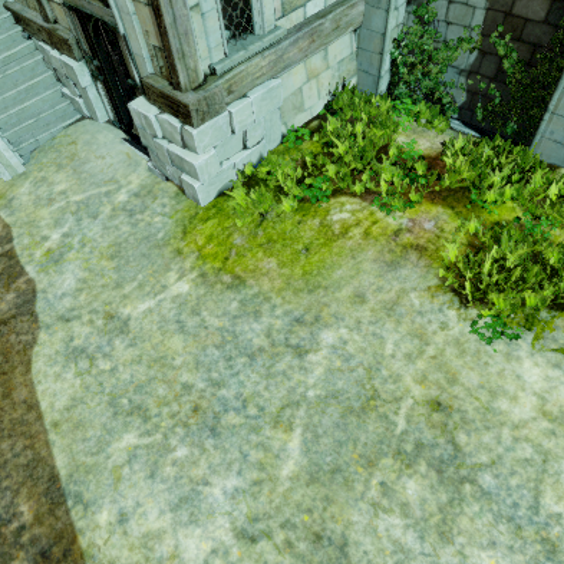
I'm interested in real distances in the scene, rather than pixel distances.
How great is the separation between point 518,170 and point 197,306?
5.43 metres

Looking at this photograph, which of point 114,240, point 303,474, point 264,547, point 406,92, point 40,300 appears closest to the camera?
point 264,547

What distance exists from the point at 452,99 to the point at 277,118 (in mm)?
3231

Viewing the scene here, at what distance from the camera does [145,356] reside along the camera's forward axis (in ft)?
20.9

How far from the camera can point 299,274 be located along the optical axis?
6.99 metres

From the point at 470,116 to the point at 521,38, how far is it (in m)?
1.49

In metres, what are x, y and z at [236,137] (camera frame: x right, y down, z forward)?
(-0.79, -2.41, 7.71)

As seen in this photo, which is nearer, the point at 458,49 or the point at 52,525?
the point at 52,525

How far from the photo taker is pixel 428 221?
23.3ft

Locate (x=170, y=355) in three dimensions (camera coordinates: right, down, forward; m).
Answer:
(-1.60, 1.04, 6.36)

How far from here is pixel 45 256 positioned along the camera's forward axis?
774 centimetres

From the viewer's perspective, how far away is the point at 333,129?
8419 millimetres

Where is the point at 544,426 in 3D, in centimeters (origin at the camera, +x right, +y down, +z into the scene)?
(290, 162, 526)

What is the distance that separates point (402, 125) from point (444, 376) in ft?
16.0

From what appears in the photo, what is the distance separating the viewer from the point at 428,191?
7477 mm

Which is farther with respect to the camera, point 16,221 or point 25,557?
point 16,221

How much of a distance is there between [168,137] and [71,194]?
261 centimetres

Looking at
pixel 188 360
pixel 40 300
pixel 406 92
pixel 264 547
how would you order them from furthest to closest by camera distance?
pixel 406 92, pixel 40 300, pixel 188 360, pixel 264 547

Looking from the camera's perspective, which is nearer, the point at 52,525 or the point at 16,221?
the point at 52,525

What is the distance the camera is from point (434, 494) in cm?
505

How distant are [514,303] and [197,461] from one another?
4.33 m

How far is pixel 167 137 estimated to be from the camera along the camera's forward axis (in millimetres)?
7556

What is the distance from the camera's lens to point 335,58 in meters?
8.79
